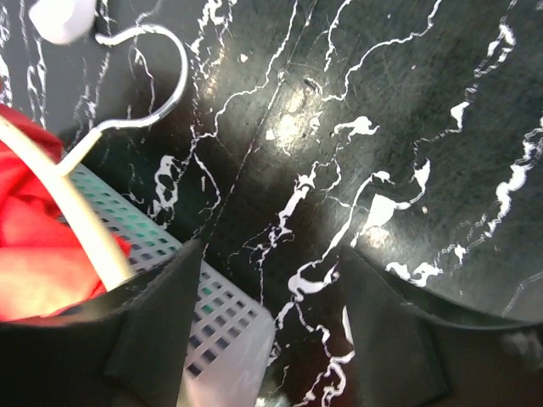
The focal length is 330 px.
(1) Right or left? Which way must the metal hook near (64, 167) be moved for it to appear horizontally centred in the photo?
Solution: Right.
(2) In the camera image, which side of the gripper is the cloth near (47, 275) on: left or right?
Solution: Left.
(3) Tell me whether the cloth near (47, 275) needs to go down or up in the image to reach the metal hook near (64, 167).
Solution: Up.
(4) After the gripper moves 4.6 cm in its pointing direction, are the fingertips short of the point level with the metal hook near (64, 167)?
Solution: No.
